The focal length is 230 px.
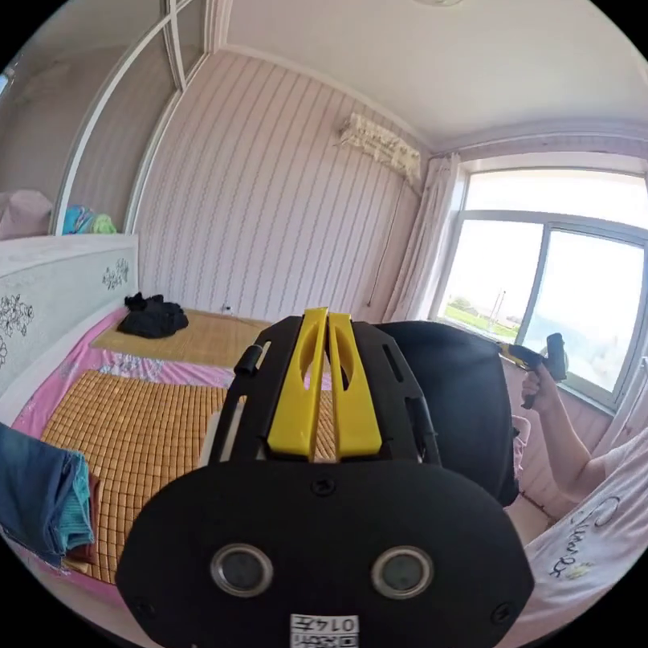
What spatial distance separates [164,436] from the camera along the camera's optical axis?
23.85 inches

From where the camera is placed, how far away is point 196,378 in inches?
38.58

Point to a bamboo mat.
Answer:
(145, 420)

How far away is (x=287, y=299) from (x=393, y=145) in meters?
1.996

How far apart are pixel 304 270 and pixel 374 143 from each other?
1504 mm

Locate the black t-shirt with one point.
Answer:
[458,405]

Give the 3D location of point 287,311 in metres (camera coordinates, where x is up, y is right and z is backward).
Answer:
(0.115, -0.356, -2.205)

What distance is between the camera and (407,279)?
7.798 ft

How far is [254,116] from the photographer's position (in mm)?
1425

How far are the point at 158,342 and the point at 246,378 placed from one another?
141.8cm

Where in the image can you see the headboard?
(24, 291)

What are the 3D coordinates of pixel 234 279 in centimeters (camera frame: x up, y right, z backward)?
(38.8, -79.3, -189.3)

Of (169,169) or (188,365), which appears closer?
(188,365)

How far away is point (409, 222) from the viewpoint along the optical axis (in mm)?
2393

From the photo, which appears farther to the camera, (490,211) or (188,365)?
(490,211)

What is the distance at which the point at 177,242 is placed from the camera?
1.595 metres

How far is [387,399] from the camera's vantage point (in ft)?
0.242

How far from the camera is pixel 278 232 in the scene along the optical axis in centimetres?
190.6

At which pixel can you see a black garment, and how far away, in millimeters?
[155,315], 1278 millimeters

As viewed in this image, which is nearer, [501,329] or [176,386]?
[176,386]

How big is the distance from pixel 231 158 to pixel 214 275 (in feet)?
3.383
